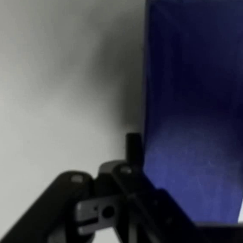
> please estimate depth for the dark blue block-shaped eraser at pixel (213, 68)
Around 0.126 m.
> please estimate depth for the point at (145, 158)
Around 0.143 m.
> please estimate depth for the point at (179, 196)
Around 0.150 m.
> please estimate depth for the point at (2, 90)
Around 0.178 m.
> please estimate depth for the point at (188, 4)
Around 0.116 m.
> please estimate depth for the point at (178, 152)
Around 0.142 m.
